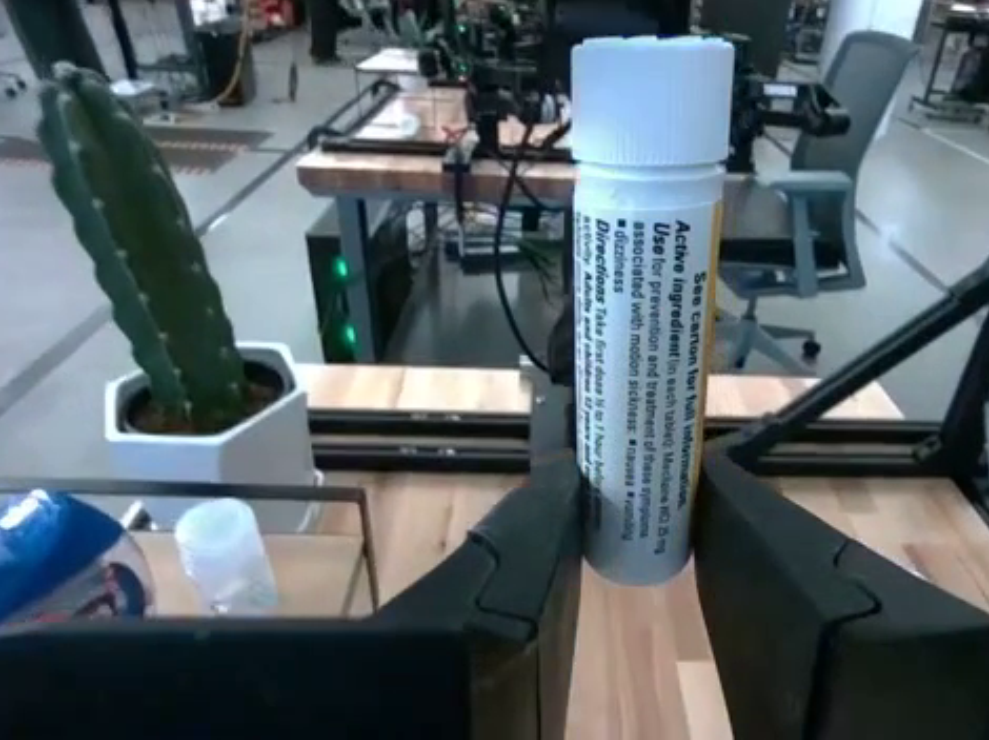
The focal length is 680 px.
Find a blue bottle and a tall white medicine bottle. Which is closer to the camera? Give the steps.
Blue bottle: at (13, 583), depth ≈ 24.4 cm
Tall white medicine bottle: at (649, 299), depth ≈ 8.6 cm
Comparison: 8.6 < 24.4
Closer to the camera: tall white medicine bottle
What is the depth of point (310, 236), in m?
2.053
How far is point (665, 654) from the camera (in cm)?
49.4
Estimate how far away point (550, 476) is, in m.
0.095
